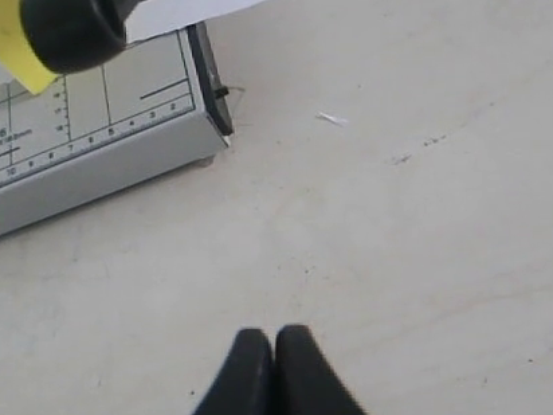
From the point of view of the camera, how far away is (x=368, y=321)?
26.2 centimetres

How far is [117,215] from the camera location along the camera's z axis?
0.321m

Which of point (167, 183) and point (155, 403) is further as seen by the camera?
point (167, 183)

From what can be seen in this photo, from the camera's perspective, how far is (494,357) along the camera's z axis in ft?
0.796

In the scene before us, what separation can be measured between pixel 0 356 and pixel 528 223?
0.237 meters

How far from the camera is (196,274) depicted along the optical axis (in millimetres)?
294

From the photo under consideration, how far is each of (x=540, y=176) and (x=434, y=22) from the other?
3.76 inches

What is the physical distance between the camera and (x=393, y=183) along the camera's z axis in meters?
0.285

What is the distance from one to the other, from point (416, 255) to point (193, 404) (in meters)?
0.108

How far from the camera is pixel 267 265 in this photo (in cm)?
28.6

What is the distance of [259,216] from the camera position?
298 millimetres

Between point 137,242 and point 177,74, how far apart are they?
0.080 metres

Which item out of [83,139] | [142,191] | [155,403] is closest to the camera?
[155,403]

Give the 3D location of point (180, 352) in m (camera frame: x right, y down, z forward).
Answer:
(-0.040, 0.061, 0.280)

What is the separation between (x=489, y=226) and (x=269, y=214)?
94 mm

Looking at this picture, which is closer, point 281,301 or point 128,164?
point 281,301

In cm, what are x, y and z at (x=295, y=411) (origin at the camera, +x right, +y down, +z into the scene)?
(0.3, 2.7, 8.8)

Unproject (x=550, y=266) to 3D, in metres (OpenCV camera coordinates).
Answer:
(0.103, 0.022, 0.251)

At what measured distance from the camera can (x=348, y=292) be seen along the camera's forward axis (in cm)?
27.0

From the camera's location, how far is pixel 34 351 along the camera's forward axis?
302 mm

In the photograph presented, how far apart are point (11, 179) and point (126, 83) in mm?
68

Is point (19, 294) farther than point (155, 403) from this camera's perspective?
Yes

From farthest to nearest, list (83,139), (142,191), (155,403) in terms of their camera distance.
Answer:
1. (142,191)
2. (83,139)
3. (155,403)
